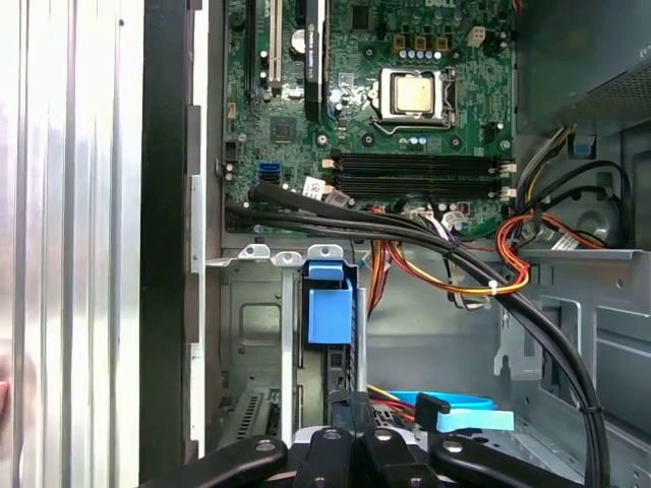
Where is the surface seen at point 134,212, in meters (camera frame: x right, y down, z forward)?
(-0.165, -0.031, 0.345)

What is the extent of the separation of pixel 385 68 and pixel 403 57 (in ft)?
0.059

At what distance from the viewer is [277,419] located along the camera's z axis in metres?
0.286

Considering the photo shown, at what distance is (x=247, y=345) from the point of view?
1.133 feet

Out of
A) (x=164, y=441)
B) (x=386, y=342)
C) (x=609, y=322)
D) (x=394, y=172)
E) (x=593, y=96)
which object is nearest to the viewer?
(x=164, y=441)

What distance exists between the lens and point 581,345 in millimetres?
258

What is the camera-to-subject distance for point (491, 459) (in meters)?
0.098

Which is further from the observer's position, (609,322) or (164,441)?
(609,322)

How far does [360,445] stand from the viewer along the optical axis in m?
0.114

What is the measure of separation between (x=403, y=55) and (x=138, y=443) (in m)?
0.330

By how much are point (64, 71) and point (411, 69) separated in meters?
0.298

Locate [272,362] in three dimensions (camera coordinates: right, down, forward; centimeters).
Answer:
(-4.6, 9.8, 34.6)

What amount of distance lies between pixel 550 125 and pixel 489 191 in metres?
0.073

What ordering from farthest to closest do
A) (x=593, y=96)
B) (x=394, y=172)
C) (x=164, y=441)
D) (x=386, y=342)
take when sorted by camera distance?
(x=386, y=342), (x=394, y=172), (x=593, y=96), (x=164, y=441)

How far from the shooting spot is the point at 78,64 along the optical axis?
0.344m

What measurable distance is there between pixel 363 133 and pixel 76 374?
0.321m

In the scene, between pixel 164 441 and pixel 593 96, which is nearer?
pixel 164 441

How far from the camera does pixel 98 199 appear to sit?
1.129ft

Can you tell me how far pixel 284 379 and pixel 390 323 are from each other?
0.176 m

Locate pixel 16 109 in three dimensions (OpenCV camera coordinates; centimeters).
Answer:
(-26.4, -12.0, 34.0)

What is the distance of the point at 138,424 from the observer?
0.570 feet

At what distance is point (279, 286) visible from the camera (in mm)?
347

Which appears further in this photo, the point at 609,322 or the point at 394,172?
the point at 394,172
